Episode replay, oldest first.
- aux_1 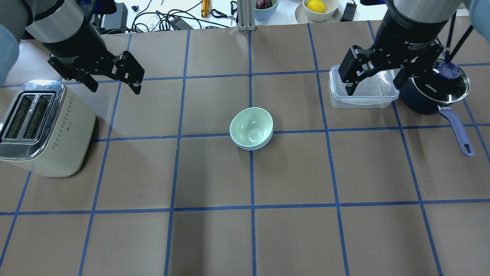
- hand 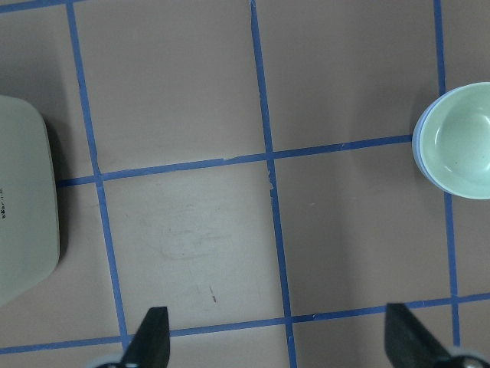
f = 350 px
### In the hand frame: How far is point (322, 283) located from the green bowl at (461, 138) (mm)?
277

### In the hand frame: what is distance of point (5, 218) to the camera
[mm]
392

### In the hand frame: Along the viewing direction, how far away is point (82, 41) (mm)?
476

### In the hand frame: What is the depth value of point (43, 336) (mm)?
522

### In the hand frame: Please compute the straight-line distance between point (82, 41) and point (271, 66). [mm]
255

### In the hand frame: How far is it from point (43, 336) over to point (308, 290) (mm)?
395

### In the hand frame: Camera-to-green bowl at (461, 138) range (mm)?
483

